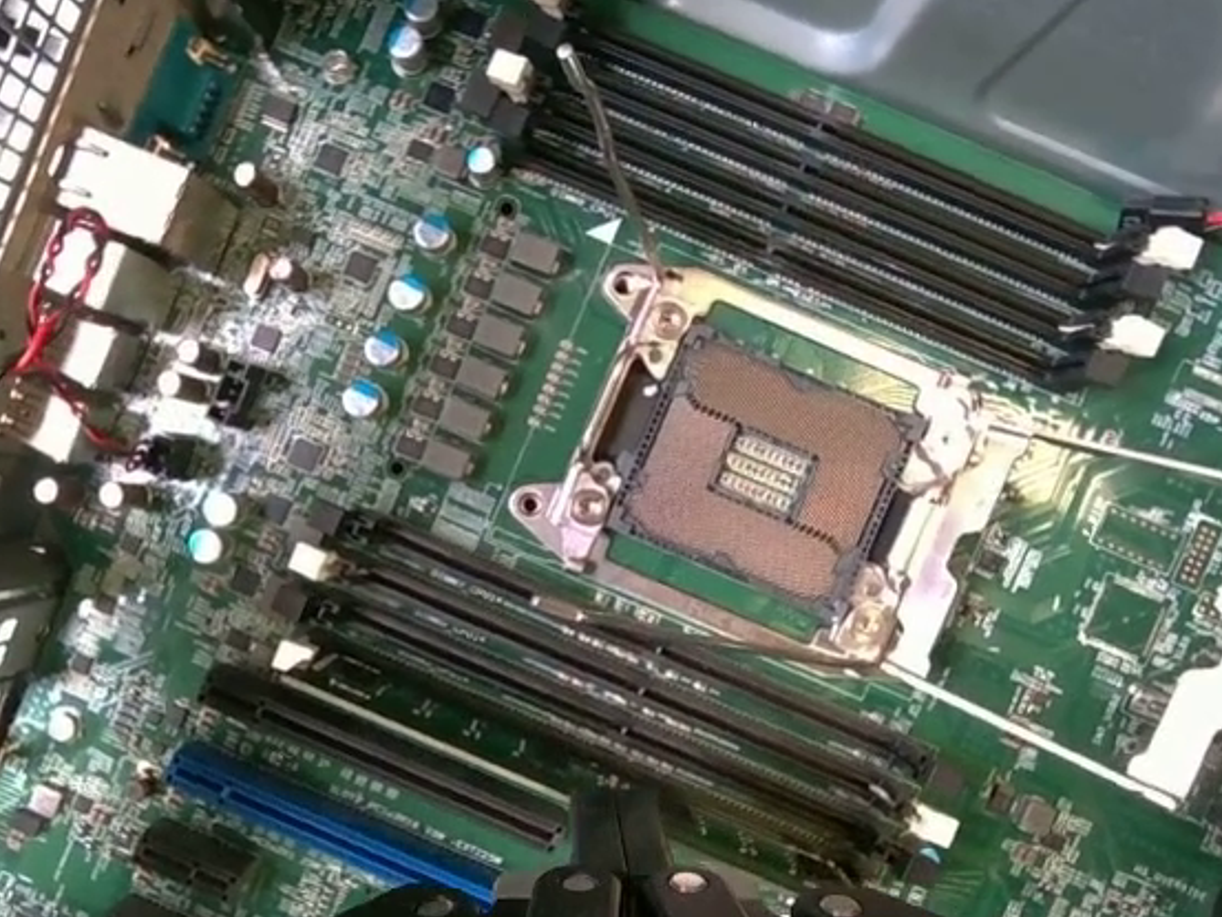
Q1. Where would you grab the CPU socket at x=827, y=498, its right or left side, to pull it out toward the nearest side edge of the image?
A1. Right

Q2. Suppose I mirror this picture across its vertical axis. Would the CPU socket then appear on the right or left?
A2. Left

